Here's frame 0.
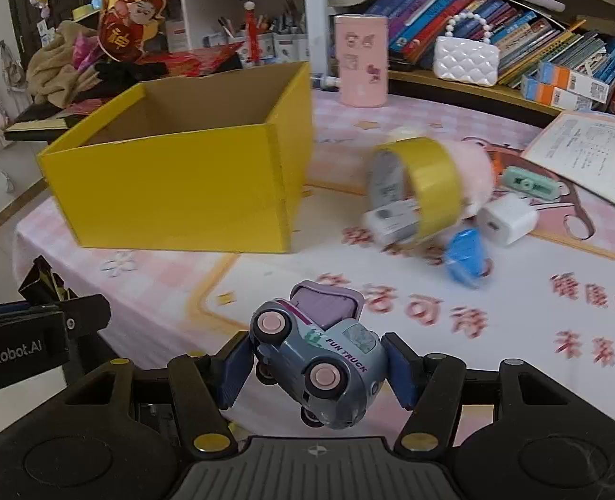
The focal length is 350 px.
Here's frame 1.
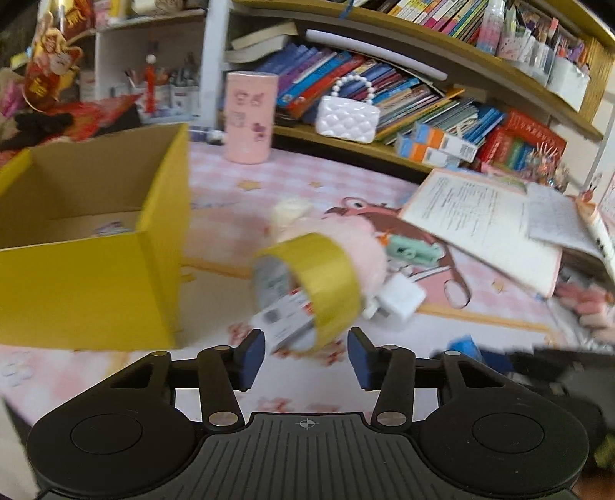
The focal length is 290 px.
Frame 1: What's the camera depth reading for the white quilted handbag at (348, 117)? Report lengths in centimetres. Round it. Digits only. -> 53
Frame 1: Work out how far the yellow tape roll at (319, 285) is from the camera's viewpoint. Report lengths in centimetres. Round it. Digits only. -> 18
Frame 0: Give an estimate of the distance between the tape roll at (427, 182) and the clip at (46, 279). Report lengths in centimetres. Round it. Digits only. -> 26
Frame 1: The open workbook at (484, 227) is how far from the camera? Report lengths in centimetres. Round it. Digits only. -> 40
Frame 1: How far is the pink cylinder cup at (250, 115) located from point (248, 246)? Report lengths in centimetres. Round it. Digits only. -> 25
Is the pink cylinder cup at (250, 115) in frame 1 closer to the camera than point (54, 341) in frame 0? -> no
